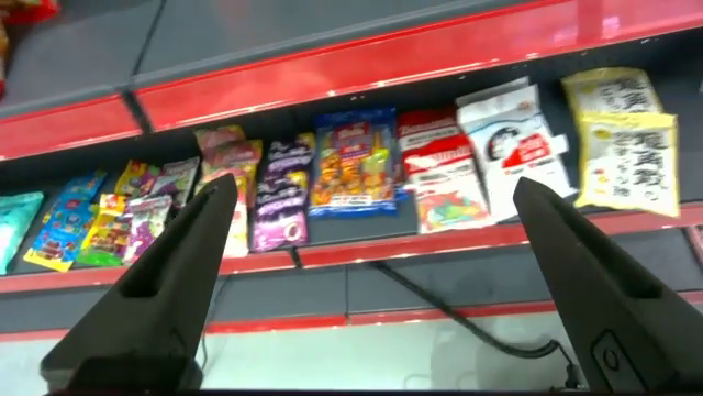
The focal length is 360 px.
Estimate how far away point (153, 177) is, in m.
0.856
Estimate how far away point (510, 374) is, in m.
0.941
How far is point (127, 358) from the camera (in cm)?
6.6
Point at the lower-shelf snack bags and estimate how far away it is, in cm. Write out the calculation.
Position in the image: (352, 160)
Edges: (316, 162), (399, 162)
Apparent size = 399 - 316 = 83 px
Actual size ≈ 16.1 cm
Depth = focal length * actual size / apparent size = 360 * 16.1 / 83 = 69.8 cm
